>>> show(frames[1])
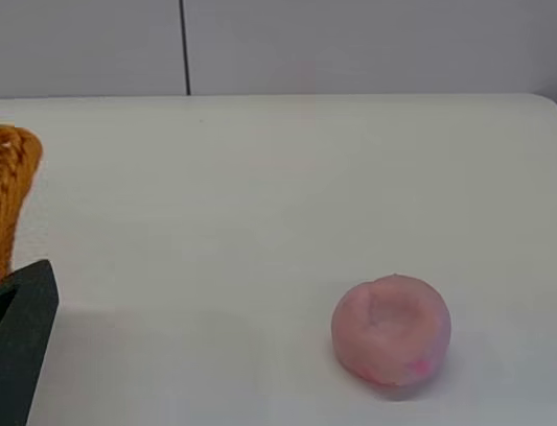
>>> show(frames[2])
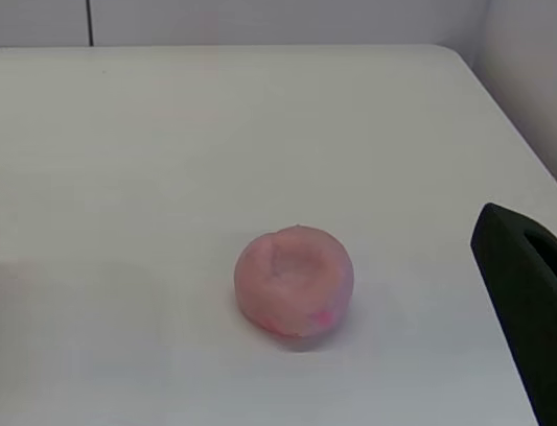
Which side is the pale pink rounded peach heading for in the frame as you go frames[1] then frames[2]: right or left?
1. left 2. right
1. left

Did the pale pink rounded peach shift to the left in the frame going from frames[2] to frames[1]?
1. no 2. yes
1. no

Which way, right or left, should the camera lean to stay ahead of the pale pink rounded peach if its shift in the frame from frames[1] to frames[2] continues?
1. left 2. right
1. left

